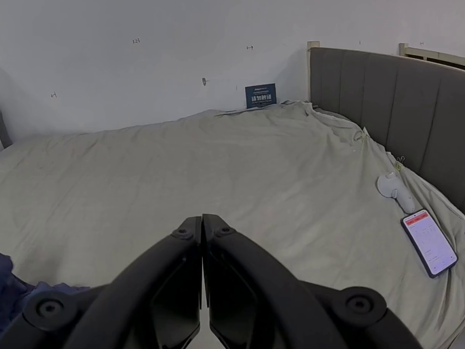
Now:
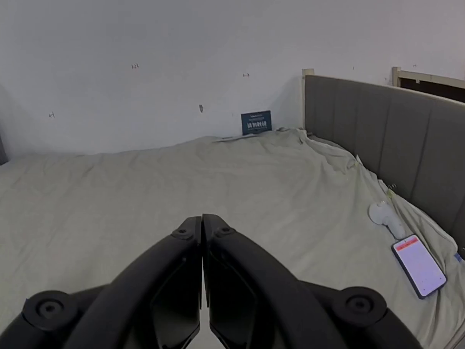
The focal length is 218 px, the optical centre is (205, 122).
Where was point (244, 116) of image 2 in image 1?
[248, 89]
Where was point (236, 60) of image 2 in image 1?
[240, 33]
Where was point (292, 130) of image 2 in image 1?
[297, 103]
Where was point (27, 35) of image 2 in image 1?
[26, 18]
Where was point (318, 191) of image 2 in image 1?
[324, 162]
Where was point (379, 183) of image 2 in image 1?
[388, 155]
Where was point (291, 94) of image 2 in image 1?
[296, 67]
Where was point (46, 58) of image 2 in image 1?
[46, 38]
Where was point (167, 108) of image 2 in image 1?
[170, 82]
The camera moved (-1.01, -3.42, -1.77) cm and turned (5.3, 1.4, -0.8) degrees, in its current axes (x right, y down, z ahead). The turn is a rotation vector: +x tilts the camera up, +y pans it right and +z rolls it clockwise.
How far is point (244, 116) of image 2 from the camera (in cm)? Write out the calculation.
Match in image 1: (248, 89)
Lens distortion: small
Without the rotation = (248, 89) rotated by (-5.3, -1.4, 0.8) degrees = (242, 110)
Shift in y = 110 - 116 = -6 px, too small to triangulate
Depth by eye ≈ 125.1 cm
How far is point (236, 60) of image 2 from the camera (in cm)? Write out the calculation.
Match in image 1: (240, 33)
Lens distortion: too large to triangulate
Depth by eye ≈ 117.3 cm
